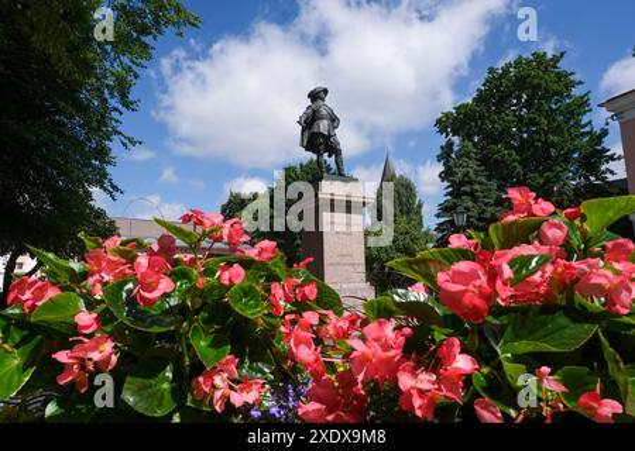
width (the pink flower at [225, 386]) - 0.070 metres
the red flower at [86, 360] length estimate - 0.064 metres
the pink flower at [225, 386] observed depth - 0.609 metres
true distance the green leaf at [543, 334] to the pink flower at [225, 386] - 0.301 metres
